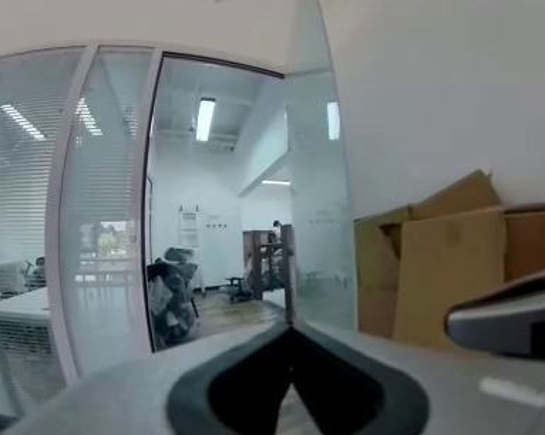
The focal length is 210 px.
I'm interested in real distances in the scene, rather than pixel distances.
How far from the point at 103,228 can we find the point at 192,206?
11.281 feet

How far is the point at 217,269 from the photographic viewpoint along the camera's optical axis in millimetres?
4206

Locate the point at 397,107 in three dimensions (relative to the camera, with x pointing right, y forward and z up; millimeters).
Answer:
(583, 850, 518)

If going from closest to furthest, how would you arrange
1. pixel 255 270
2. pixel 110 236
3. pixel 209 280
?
1. pixel 110 236
2. pixel 255 270
3. pixel 209 280

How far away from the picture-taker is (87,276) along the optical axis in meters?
0.822

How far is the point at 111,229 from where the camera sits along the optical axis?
2.925 ft

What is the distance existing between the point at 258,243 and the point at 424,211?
3.060 meters

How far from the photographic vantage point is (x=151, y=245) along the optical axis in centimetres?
371.7

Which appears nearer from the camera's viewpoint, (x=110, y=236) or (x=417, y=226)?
(x=417, y=226)

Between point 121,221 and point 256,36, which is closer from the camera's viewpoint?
point 121,221

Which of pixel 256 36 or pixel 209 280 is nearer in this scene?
pixel 256 36

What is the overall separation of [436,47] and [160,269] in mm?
2442

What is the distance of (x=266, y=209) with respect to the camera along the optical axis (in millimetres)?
4757

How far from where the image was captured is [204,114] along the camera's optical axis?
2731mm

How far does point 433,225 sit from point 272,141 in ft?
8.496

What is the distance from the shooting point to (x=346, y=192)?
468mm

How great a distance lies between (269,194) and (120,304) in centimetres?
412.5

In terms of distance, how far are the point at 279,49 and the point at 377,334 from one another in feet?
5.978

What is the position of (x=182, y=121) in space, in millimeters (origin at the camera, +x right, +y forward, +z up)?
(-1719, 3741, 1836)

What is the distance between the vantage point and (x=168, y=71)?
2.538 m

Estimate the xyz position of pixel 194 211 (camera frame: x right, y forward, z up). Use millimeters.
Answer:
(-1585, 4210, 130)

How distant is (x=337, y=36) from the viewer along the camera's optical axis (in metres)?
1.209

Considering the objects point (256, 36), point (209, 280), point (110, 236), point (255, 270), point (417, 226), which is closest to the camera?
point (417, 226)
